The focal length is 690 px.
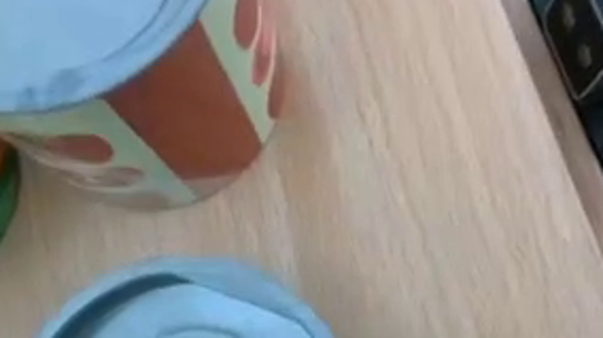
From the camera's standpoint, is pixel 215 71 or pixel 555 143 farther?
pixel 555 143

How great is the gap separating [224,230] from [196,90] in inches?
1.83

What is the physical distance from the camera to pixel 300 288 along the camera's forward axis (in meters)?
0.153

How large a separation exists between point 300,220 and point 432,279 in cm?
3.3

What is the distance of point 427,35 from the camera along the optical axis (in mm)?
169

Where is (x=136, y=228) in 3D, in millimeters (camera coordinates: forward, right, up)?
(162, -39, -14)

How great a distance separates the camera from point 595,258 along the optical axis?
146mm

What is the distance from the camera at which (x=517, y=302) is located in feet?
0.478

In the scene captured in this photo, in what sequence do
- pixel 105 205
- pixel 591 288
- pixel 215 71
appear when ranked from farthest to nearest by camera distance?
pixel 105 205 > pixel 591 288 > pixel 215 71

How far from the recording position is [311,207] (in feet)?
0.521

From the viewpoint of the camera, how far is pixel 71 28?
11.8cm

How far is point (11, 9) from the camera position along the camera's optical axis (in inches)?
4.85

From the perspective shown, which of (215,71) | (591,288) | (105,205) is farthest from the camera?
(105,205)

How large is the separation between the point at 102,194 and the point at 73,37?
0.043 m

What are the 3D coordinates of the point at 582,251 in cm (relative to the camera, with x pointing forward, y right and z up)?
(14.7, 6.1, -1.8)

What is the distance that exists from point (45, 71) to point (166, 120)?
21 mm

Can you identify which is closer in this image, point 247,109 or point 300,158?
point 247,109

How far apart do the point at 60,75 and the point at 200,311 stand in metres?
0.047

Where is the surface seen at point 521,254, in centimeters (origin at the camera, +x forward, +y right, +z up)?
(14.9, 4.8, -1.9)

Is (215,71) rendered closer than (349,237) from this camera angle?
Yes

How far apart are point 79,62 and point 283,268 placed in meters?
0.065

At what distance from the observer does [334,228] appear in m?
0.156

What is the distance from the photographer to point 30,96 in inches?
4.24
